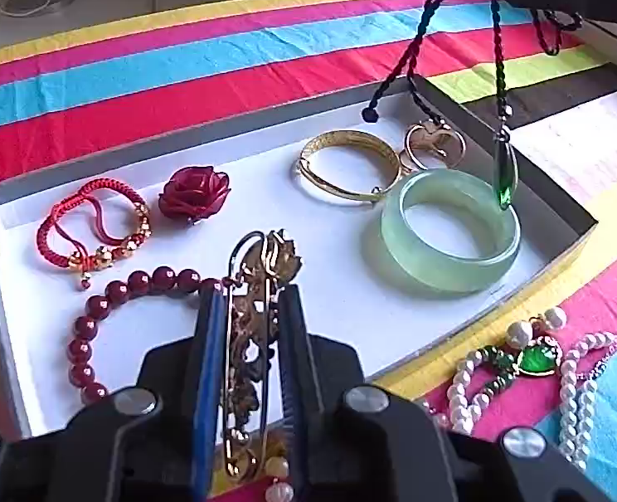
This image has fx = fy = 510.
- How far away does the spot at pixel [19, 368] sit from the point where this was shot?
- Approximately 18.3 cm
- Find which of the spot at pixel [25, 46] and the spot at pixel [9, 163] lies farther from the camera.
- The spot at pixel [25, 46]
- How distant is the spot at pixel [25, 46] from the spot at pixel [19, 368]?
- Approximately 35.1 cm
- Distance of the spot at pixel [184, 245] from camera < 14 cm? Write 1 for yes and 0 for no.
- 0
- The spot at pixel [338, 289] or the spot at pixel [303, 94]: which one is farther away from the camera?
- The spot at pixel [303, 94]
